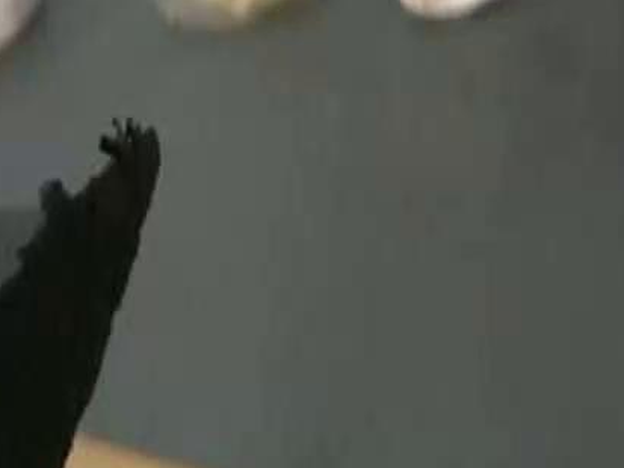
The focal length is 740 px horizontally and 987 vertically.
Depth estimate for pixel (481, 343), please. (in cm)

26.3 cm from the camera.

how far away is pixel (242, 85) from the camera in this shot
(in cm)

40.8 cm, roughly.

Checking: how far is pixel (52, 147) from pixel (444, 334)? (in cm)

About 23.3 cm apart.

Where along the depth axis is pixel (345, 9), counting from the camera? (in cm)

Its depth is about 44.4 cm.

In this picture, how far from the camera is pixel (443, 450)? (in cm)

Depth: 23.9 cm.

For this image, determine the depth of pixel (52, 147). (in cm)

Its depth is about 40.0 cm.

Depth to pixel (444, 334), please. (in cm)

Pixel (444, 334) sits about 26.9 cm away.

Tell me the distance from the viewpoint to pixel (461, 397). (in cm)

The depth is 25.1 cm.

